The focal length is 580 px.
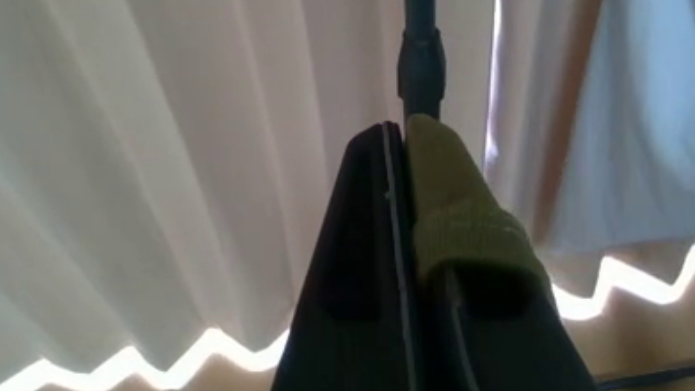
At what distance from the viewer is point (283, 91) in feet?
2.001

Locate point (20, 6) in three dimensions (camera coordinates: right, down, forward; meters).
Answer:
(-0.287, -0.167, 0.510)

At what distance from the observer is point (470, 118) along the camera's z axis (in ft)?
2.141

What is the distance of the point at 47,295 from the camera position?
0.815 metres

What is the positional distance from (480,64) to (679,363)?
0.740 m

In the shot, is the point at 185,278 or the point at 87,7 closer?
the point at 87,7

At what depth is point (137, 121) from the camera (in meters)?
0.615

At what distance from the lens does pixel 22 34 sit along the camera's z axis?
53.2 centimetres

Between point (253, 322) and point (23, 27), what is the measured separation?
1.913 ft

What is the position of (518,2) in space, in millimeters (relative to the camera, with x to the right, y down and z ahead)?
(164, -185, 548)

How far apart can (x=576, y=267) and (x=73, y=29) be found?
776 mm

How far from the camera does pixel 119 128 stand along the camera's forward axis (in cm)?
61.4

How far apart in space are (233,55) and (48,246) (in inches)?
15.01

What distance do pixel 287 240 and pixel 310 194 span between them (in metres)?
0.098

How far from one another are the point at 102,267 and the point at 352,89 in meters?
0.434

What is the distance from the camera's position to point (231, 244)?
79.3cm

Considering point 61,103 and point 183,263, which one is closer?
point 61,103

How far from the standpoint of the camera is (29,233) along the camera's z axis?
2.377 ft

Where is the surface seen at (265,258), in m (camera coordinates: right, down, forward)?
(-0.114, 0.088, 0.824)

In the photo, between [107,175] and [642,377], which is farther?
[642,377]

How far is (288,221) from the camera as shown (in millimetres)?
762
